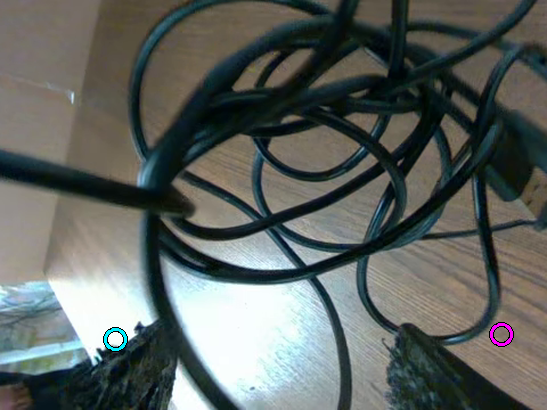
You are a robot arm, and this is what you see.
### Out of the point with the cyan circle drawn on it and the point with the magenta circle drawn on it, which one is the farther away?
point with the cyan circle drawn on it

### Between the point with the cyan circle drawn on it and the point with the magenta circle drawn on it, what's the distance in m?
0.514

